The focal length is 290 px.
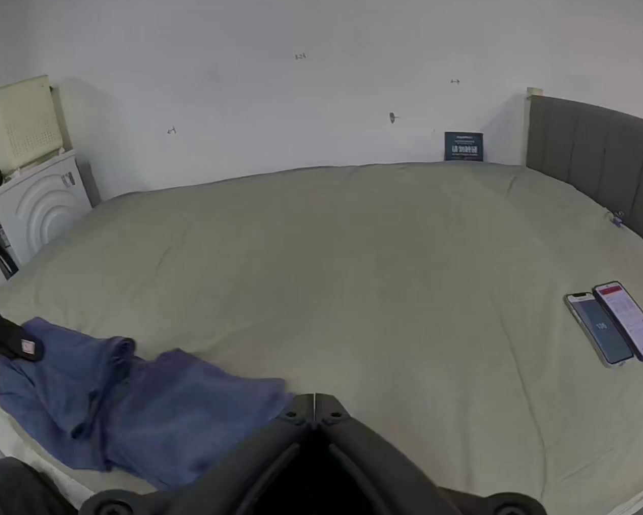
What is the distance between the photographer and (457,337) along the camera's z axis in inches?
13.23

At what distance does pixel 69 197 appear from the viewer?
1.08 metres

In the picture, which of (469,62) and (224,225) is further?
(469,62)

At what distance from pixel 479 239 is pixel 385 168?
1.921ft

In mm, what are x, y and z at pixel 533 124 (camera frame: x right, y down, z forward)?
(841, -535, 871)

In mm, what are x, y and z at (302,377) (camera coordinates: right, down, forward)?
(-21, 138, 313)

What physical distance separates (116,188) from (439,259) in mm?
1631

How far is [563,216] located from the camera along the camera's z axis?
54.3 cm

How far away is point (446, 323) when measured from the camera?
0.36m

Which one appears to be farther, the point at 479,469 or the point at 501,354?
the point at 501,354

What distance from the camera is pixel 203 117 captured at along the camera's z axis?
1112 millimetres

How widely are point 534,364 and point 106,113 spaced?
180.6 centimetres

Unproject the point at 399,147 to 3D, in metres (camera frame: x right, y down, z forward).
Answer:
(0.326, -0.458, 1.126)

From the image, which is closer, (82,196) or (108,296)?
(108,296)

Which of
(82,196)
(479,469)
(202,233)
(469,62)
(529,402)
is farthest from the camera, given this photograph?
(82,196)

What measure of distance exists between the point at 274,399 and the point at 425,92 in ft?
3.87

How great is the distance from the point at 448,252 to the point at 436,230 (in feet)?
0.28

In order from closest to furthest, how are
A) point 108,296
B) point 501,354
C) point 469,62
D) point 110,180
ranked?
point 501,354, point 108,296, point 469,62, point 110,180

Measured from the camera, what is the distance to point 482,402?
0.26 metres

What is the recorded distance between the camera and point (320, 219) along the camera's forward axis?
67.0cm

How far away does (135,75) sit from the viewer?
1.00 m

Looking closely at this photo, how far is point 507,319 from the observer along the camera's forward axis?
34.7cm

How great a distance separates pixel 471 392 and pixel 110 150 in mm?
1744
